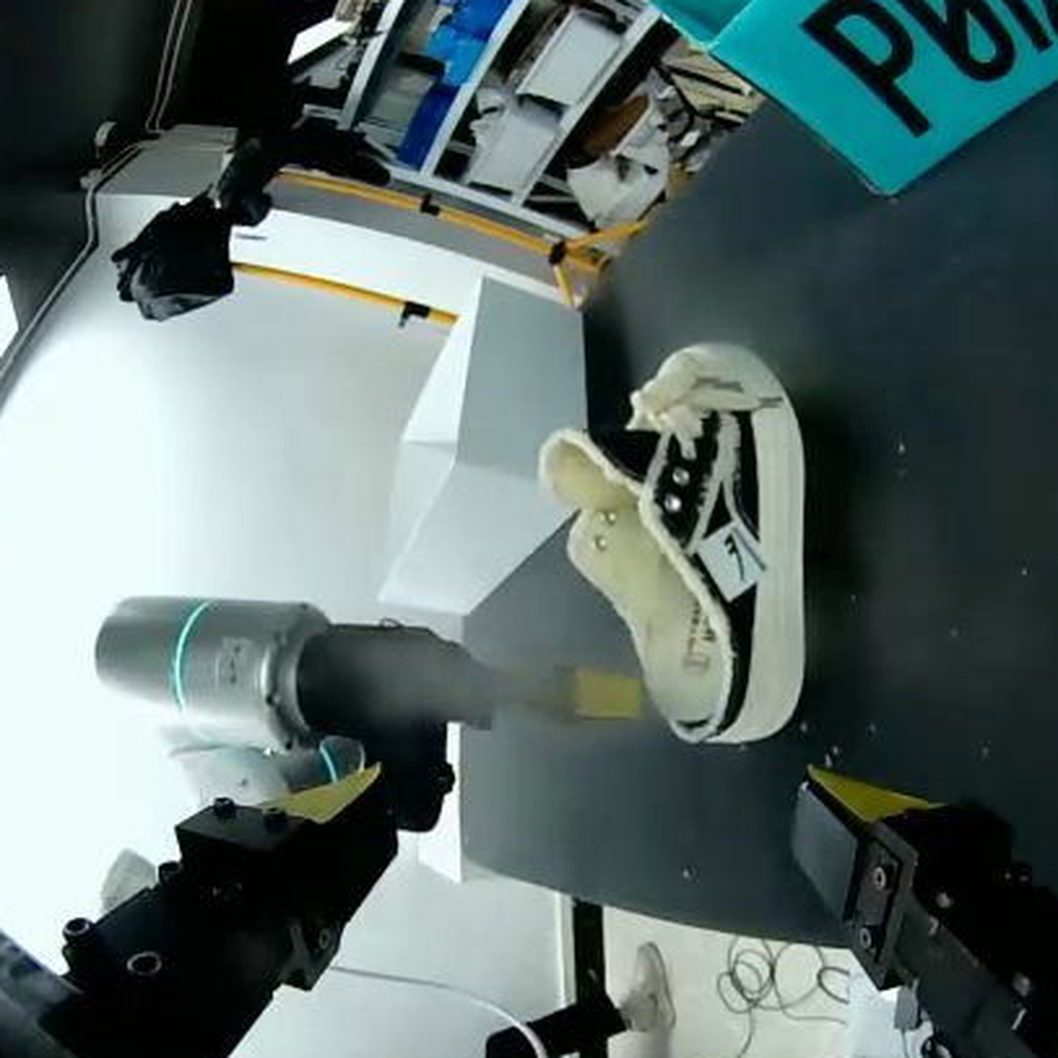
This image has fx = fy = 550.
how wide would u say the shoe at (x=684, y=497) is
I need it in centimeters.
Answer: 12.3 cm
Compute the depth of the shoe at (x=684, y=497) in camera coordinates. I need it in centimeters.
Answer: 27.2 cm
